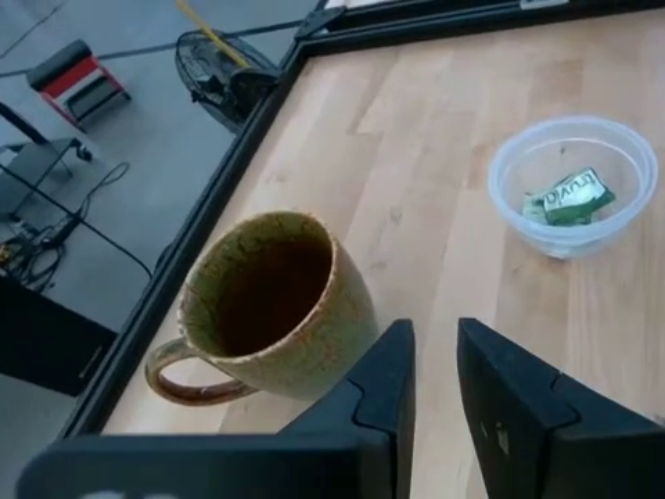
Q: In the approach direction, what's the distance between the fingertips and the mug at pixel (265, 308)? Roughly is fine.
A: 0.18 m
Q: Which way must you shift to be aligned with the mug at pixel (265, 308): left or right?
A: Left
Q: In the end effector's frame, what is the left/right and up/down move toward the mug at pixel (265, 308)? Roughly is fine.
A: 0.10 m left, 0.08 m down
